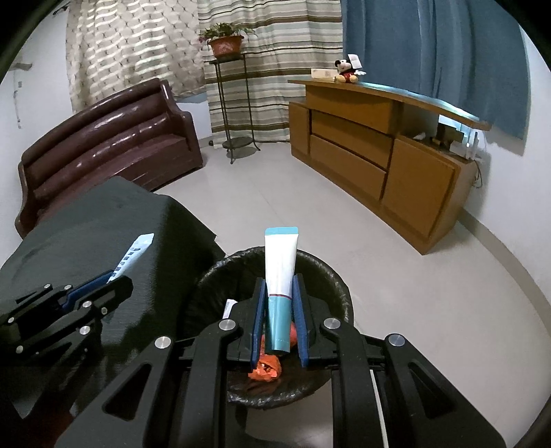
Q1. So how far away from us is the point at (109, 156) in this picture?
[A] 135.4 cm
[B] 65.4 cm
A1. A

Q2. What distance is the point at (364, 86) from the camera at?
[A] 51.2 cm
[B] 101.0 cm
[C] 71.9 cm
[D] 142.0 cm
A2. C

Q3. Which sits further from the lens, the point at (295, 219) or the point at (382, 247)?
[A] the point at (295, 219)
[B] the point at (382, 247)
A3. A

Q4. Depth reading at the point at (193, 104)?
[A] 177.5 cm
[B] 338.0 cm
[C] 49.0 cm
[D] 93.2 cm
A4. A

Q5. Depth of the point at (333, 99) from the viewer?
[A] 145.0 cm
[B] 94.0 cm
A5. B

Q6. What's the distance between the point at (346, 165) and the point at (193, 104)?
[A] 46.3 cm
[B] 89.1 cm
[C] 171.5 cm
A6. C

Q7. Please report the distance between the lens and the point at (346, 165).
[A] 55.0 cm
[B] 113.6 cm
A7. B

